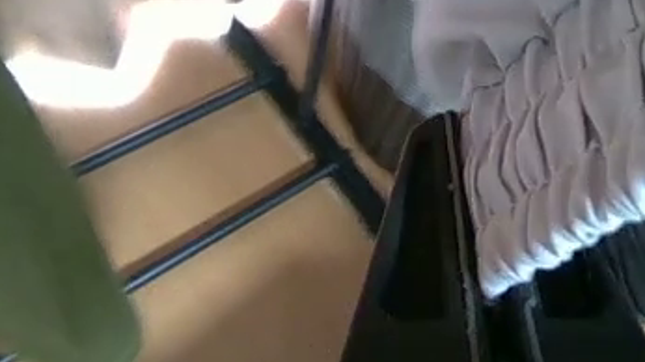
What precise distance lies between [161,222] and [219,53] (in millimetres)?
256

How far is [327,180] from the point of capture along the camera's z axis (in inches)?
31.91

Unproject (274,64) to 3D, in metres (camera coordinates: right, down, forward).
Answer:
(-0.065, -0.162, 0.860)

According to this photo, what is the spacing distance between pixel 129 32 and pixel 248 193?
25.5 cm

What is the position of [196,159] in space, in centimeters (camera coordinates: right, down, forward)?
(-15.7, -2.7, 80.6)

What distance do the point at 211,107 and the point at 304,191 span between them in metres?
0.170

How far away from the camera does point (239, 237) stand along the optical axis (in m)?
0.766

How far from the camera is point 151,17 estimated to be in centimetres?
82.5

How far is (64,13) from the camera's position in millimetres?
728

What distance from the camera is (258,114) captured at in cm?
84.3

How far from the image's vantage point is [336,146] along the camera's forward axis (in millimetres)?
813

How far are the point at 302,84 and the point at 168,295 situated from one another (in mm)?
325

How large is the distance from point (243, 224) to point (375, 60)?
0.261 m

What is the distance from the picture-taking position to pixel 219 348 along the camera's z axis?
0.710 m

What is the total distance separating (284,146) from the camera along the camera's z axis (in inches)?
32.63

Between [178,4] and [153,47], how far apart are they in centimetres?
7.0

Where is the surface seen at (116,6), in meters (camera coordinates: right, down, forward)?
(-0.244, -0.209, 0.767)

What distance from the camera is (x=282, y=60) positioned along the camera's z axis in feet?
2.837
